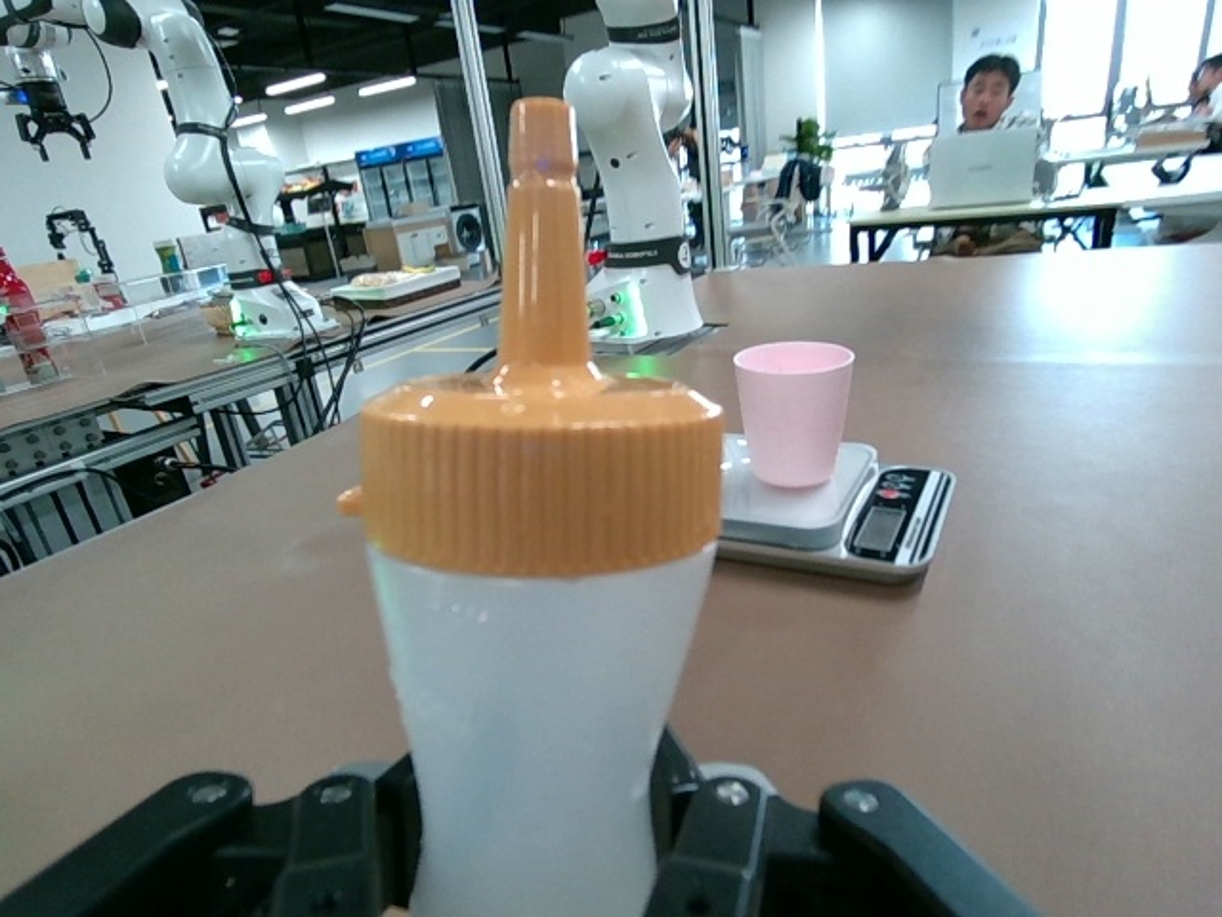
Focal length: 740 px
The real-world length of the pale pink cup located at (791, 381) comes to approximately 10.1 centimeters.
